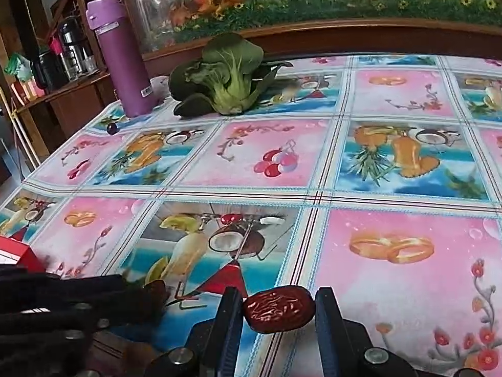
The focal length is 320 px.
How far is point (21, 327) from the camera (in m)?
0.08
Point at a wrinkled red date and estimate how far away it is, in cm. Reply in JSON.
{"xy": [283, 308], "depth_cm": 11.1}
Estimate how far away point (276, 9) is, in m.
1.09
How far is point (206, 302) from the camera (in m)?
0.18
